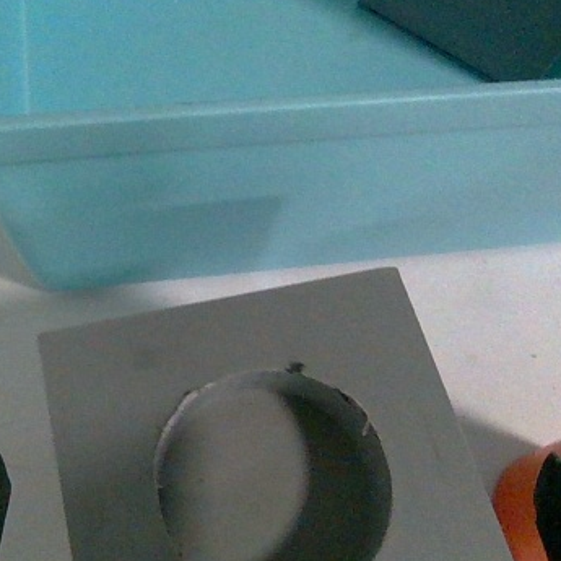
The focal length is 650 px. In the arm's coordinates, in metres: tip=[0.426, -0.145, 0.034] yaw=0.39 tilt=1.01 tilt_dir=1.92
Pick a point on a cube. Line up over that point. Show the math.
Cube: pixel (275, 487)
Going straight down, the gripper lands at: (223, 516)
Gap right in the picture ~ 0.012 m
Gap up in the picture ~ 0.007 m
Picture right, in the arm's axes = (cos(yaw), sin(yaw)) = (cos(0.39), sin(0.39)) = (0.925, 0.380)
Picture up, in the arm's axes = (-sin(yaw), cos(yaw)) = (-0.380, 0.925)
Move = gap right * picture right + gap up * picture up = 0.012 * (0.925, 0.380) + 0.007 * (-0.380, 0.925) = (0.008, 0.011) m
New position = tip + move = (0.426, -0.145) + (0.008, 0.011) = (0.434, -0.134) m
Length of the move = sqrt(0.008**2 + 0.011**2) = 0.014 m
Lined up already (within 0.02 m)? 0.014 < 0.02, so yes
